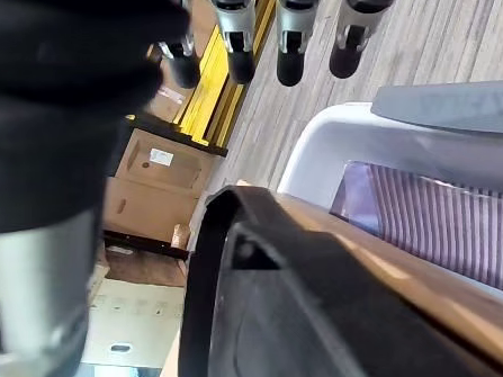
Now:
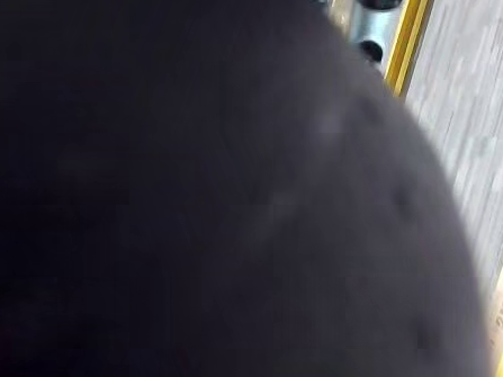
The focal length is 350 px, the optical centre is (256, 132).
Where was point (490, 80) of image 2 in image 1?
[313, 70]
